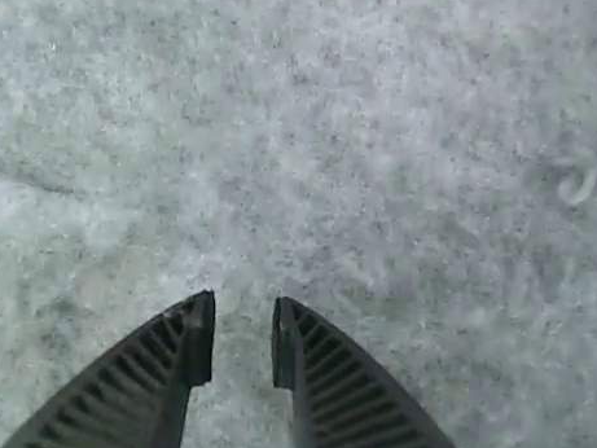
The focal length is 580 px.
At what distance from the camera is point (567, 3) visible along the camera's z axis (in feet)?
0.594

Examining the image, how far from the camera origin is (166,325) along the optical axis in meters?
0.119

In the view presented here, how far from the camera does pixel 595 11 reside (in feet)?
0.593

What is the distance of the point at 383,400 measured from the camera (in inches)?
3.99

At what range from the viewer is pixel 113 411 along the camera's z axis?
94 mm

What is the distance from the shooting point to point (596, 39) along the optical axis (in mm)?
180

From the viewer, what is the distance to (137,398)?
98 mm

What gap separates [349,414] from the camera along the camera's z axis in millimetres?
98
